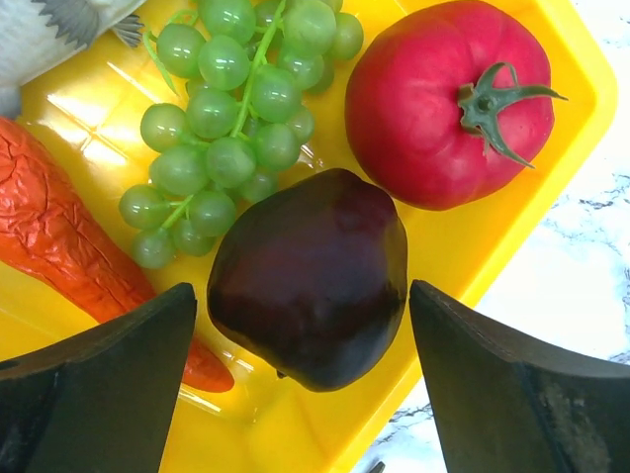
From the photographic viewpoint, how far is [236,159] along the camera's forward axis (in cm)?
14.1

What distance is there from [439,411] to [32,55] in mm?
173

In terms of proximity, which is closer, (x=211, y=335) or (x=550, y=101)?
(x=550, y=101)

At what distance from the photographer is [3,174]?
0.125 meters

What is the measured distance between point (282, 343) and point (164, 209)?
78 mm

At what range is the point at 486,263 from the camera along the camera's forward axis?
16.1 centimetres

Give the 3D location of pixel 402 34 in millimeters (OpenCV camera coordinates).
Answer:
(32, -74, 141)

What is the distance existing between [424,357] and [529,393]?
0.064m

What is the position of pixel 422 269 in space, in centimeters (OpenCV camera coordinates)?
(5.2, 1.6, 18.5)

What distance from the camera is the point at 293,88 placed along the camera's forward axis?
0.146 metres

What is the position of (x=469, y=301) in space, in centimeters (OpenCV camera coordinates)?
(6.5, 2.7, 16.2)

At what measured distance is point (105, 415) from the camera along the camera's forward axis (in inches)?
3.35

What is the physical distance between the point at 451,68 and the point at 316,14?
2.00 inches

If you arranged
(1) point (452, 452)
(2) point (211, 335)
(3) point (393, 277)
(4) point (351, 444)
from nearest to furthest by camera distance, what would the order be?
(1) point (452, 452) → (3) point (393, 277) → (4) point (351, 444) → (2) point (211, 335)

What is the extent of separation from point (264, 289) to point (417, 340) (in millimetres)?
58

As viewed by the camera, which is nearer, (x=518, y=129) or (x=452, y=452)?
(x=452, y=452)

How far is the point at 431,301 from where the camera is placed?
119 mm

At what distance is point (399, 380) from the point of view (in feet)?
0.516

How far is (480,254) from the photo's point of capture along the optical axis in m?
0.165

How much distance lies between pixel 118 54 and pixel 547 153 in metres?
0.184

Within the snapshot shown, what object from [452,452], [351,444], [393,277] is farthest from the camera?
[351,444]

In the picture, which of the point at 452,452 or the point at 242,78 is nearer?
the point at 452,452

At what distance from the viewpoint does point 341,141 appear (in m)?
0.191
